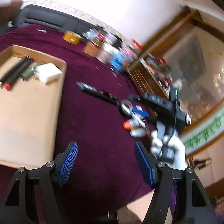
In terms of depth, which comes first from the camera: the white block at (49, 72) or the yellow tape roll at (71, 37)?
white block

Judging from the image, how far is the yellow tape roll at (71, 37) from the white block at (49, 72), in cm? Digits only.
42.2

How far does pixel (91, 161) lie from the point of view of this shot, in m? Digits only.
0.196

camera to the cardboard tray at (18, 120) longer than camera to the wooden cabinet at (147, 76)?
No

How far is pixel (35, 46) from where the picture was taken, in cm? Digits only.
27.4

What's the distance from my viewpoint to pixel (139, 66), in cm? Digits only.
148.3

